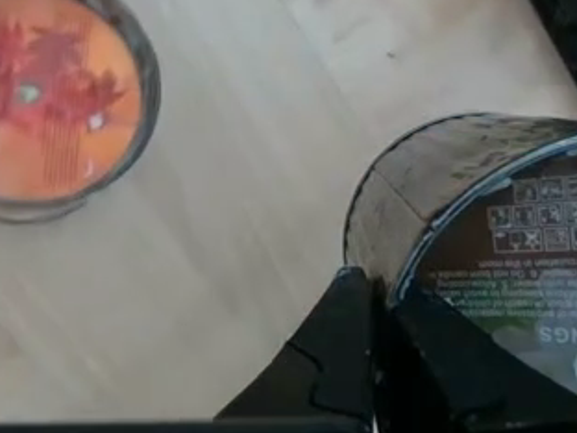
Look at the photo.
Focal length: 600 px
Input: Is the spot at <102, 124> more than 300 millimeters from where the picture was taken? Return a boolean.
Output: false
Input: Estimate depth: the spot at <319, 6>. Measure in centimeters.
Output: The spot at <319, 6> sits about 48.7 centimeters away.
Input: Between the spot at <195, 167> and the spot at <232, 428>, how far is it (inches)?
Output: They're about 9.9 inches apart.
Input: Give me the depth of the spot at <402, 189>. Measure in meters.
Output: That's 0.118 meters.
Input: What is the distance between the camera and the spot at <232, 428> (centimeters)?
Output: Roughly 3.7 centimeters.
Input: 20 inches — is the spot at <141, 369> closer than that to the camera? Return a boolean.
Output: true
